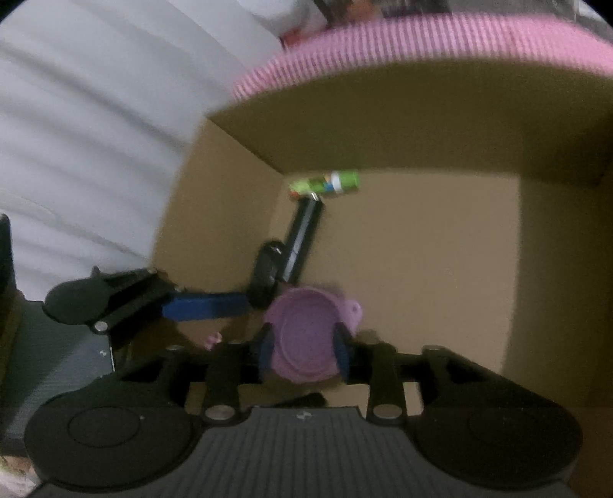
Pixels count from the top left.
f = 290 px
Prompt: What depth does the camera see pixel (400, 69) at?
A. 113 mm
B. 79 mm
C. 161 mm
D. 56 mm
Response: A. 113 mm

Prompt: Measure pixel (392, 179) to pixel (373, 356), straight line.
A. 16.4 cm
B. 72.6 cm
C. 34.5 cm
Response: A. 16.4 cm

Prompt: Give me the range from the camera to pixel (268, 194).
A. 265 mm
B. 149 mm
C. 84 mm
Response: A. 265 mm

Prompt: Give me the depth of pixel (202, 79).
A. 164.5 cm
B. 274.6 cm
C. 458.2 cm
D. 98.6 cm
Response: D. 98.6 cm

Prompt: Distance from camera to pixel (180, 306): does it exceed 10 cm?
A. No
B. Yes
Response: B. Yes

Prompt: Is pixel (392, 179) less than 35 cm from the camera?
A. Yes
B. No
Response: A. Yes

